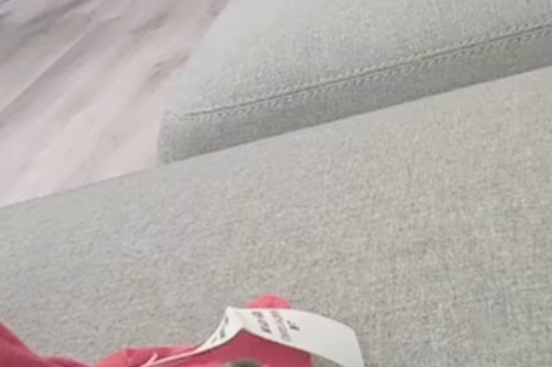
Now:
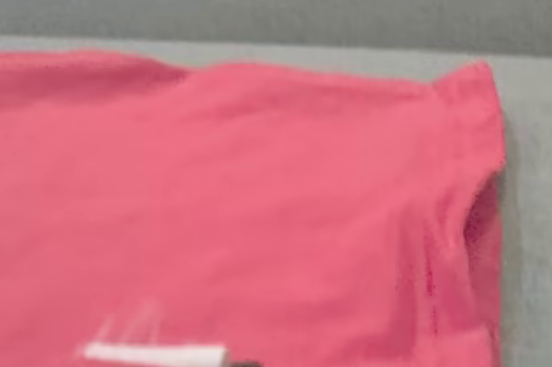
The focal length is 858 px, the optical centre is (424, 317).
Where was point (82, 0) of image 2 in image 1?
[311, 118]
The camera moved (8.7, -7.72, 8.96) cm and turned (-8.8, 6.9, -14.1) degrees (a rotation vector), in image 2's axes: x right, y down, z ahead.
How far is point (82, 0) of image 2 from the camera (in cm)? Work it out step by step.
Match in image 1: (311, 118)
Lens distortion: small
With the camera's turn undone = (311, 118) rotated by (8.8, -6.9, 14.1) degrees = (269, -69)
Disparity in x = 269 − 82 = 187 px
Pixels from centre = 269 − 424 = -155 px
Depth = (focal length × move right − pixels from centre × move ahead) / disparity = (858 × 8.7 − (-155) × 8.96) / 187 = (7464.6 − (-1388.8)) / 187 = 8853.4 / 187 = 47.3 cm
